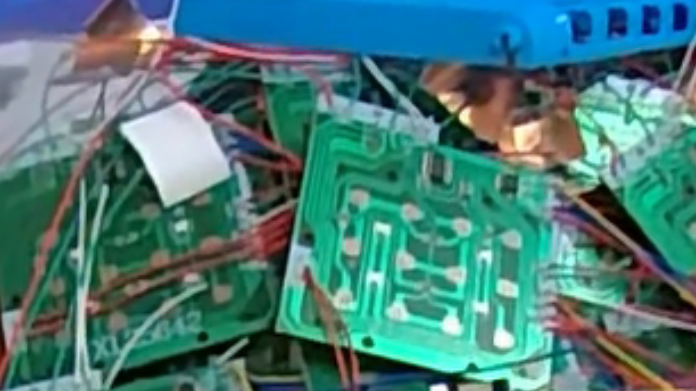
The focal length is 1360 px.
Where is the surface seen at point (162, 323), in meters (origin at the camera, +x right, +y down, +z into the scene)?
(-0.049, 0.034, 0.365)

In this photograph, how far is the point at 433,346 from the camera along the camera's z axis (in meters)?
0.346

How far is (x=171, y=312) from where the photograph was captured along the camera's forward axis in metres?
0.365

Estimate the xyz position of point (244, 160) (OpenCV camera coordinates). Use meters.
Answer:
(-0.029, -0.010, 0.385)

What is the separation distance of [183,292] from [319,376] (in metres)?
0.046

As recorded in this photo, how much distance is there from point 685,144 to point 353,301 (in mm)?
124

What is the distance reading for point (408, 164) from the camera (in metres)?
0.372

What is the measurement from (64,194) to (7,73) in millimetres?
177

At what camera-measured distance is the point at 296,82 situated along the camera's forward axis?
1.312 feet

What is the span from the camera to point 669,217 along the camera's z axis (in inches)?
15.37

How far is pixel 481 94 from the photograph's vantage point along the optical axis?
39.7cm

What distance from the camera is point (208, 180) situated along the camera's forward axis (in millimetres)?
384

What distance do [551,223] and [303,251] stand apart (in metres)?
0.073

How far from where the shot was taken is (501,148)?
0.392 meters

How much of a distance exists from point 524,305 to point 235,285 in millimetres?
78

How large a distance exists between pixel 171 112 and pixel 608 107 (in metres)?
0.132

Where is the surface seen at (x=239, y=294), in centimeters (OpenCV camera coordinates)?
(-2.9, 2.7, 36.8)

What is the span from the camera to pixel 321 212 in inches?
14.16
